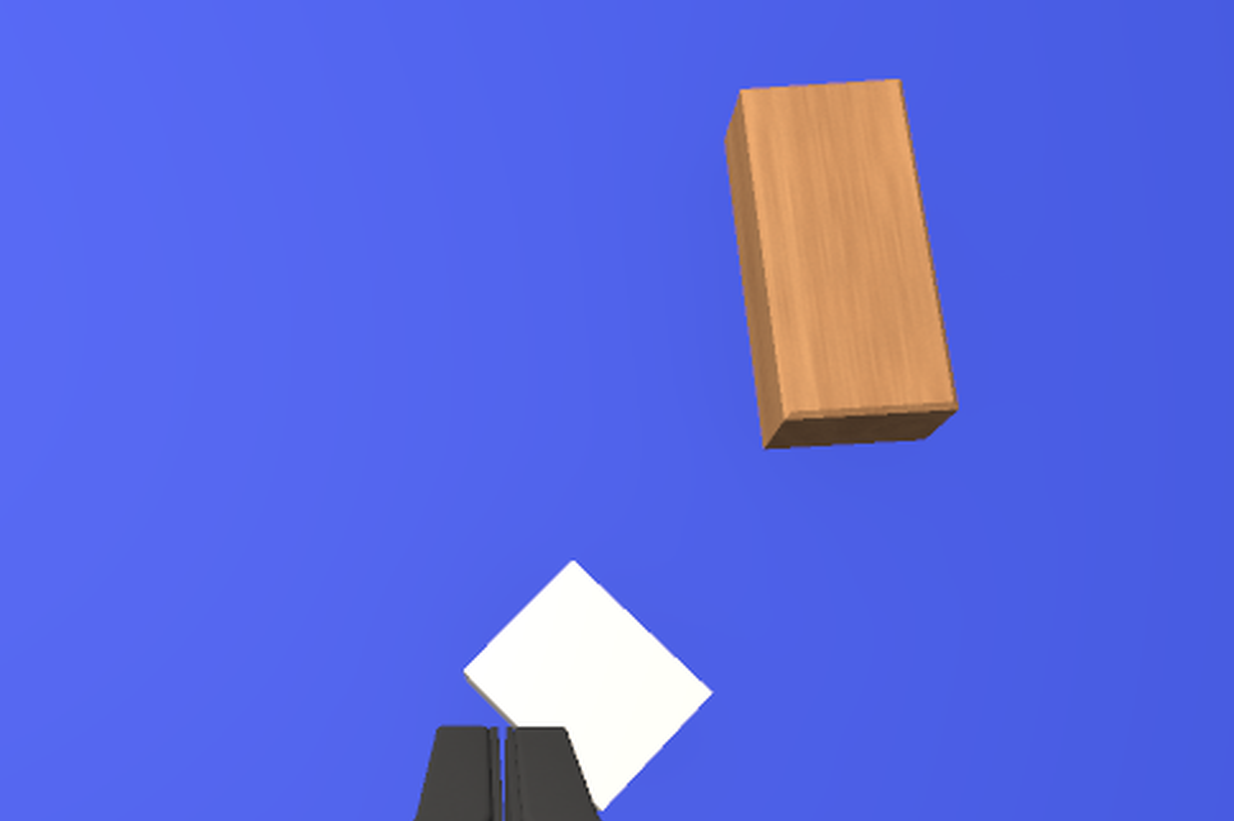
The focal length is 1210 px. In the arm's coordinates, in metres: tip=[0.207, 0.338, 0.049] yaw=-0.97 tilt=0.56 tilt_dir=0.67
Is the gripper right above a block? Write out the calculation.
Block: at (587, 679)
Going straight down, the gripper lands at: (504, 784)
Gap right in the image ≈ 0.015 m
Gap up in the image ≈ 0.019 m
Image right, in the arm's axes = (cos(yaw), sin(yaw)) = (cos(-0.97), sin(-0.97)) = (0.565, -0.825)
Image up, in the arm's axes = (-sin(yaw), cos(yaw)) = (0.825, 0.565)
Move = gap right × image right + gap up × image up = 0.015 × (0.565, -0.825) + 0.019 × (0.825, 0.565) = (0.024, -0.002) m
Goal = tip + move = (0.207, 0.338) + (0.024, -0.002) = (0.231, 0.336) m
Length of the move = √(0.024² + (-0.002)²) = 0.024 m
Lined up (within 0.02 m)? 0.024 ≥ 0.02, so no
